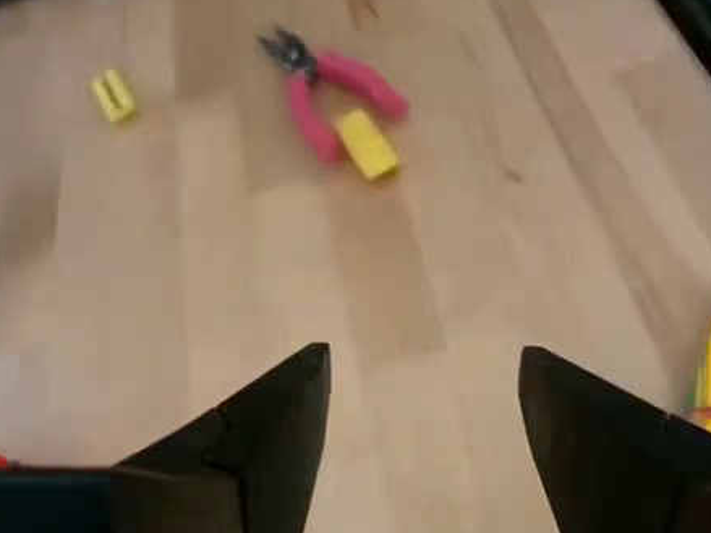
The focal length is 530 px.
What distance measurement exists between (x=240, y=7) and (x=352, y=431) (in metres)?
0.349

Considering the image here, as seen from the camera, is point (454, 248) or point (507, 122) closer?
point (454, 248)

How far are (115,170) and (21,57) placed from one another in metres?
0.192

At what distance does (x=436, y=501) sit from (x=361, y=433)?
4.7 cm

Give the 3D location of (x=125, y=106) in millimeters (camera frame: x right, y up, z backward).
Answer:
(-173, 121, -402)

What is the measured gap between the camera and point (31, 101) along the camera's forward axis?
442 millimetres

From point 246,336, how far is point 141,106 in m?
0.219

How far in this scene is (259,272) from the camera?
313 millimetres

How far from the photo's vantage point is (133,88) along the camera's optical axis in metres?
0.418

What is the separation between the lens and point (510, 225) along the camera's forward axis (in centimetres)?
28.6

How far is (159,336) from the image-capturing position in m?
0.312

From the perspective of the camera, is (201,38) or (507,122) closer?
(507,122)

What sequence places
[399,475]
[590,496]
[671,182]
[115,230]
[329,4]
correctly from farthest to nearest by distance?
[329,4] → [115,230] → [671,182] → [399,475] → [590,496]

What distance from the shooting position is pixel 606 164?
0.288 meters

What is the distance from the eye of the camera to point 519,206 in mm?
290

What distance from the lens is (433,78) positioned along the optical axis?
346 millimetres

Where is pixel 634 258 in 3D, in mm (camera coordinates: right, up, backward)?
(142, 4, -261)

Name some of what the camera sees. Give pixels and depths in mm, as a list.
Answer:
- yellow stub (366, 141): 321 mm
